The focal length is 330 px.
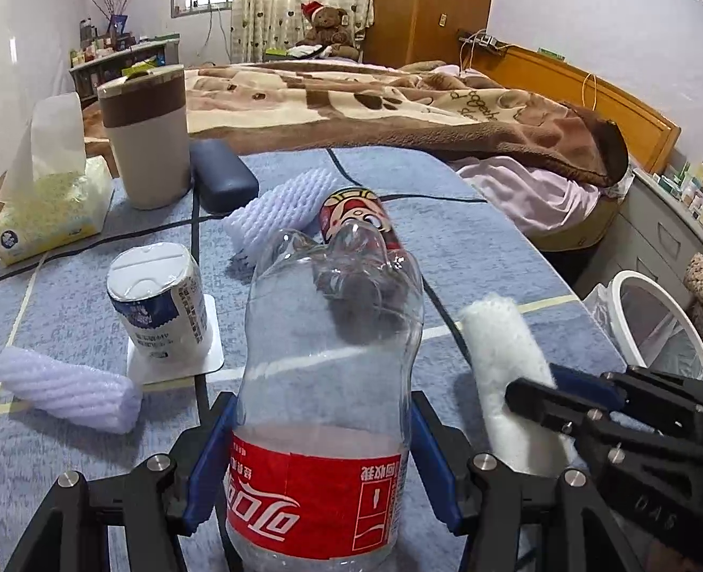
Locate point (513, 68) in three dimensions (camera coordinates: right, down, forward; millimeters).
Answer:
(927, -1222, 1369)

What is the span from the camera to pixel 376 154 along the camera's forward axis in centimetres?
40.1

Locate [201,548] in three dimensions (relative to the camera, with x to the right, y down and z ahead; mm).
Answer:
(-64, 115, 99)

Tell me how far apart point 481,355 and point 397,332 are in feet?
0.267

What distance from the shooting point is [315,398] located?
85mm

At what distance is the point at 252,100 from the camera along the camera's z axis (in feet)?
2.462

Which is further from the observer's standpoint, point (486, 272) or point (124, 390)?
point (486, 272)

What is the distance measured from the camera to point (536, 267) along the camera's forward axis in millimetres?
280

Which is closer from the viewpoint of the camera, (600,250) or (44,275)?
(44,275)

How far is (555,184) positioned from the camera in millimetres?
659

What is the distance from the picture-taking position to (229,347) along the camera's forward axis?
17.8 centimetres

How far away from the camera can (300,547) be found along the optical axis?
6.8 cm

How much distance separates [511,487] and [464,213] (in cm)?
29.6

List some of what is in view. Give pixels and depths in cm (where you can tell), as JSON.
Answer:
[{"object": "beige tumbler", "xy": [146, 143], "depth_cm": 22.9}, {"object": "blue label", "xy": [159, 306], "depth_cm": 13.1}, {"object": "tissue pack", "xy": [50, 210], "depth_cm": 19.4}, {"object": "empty clear cola bottle", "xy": [327, 386]}, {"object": "dark glasses case", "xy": [223, 178]}]

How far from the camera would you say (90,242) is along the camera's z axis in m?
0.229

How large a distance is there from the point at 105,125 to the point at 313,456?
12.25 inches

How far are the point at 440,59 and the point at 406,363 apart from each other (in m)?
2.188

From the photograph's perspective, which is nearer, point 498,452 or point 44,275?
point 498,452
